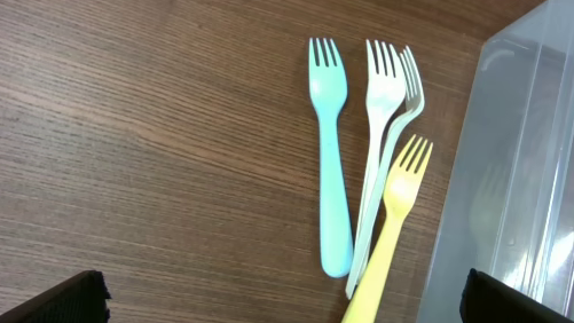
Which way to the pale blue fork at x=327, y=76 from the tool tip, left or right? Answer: Right.
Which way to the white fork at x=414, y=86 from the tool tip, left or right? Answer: Right.
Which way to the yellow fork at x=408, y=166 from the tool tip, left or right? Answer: Right.
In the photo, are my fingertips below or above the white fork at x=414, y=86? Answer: Below.
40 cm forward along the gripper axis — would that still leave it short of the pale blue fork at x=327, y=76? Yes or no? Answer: No.
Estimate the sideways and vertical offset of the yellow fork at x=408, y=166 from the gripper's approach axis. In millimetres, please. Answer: Right 85 mm; down 47 mm.
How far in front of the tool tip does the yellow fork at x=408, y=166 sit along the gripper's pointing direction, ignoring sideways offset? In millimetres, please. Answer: 158 mm.
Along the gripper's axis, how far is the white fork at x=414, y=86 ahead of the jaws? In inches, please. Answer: 6.9 in.
